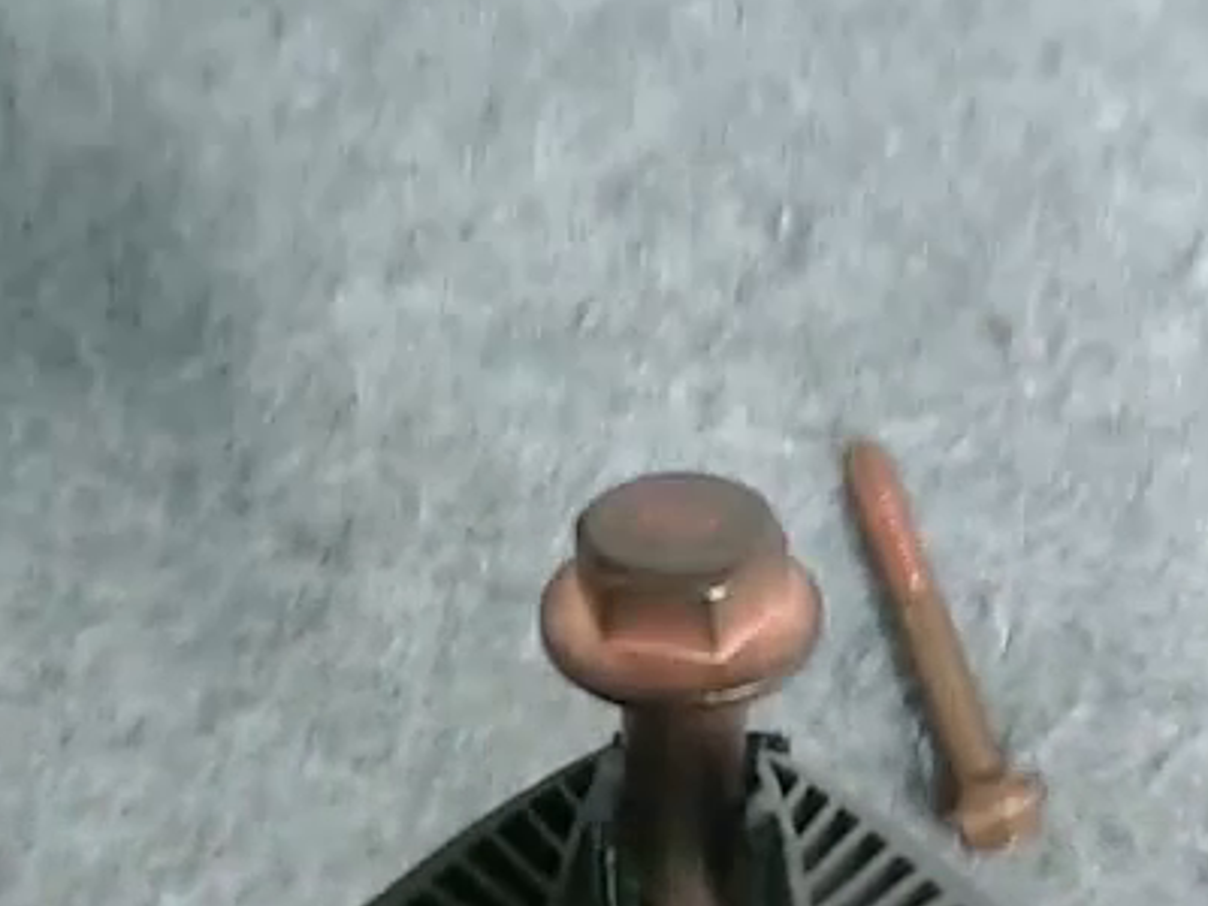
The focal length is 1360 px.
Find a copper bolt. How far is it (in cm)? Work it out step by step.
Location: (992, 804)
Endpoints: (846, 478), (1013, 840)
Span in pixels = sqrt((1013 - 846)**2 + (840 - 478)**2) = 399 px
True span ~ 7.1 cm
Distance from the camera = focal length * true span / span in pixels = 1360 * 7.1 / 399 = 24.2 cm
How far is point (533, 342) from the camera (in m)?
0.245
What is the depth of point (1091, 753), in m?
0.256
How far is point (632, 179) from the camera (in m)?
0.251
